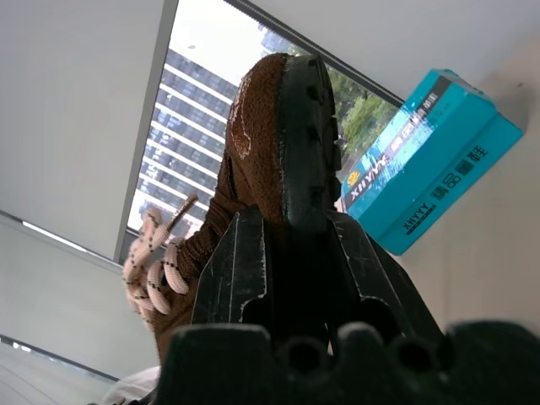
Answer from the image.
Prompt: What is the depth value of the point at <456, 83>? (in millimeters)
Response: Close to 394mm.

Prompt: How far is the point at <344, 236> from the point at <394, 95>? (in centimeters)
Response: Just about 72.0cm.

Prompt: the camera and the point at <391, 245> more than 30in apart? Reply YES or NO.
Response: NO

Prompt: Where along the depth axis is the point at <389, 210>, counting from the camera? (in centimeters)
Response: It's 44.0cm away.

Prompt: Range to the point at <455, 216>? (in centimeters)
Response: 42.0cm.

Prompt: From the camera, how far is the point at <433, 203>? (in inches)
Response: The point at <433, 203> sits about 17.0in away.

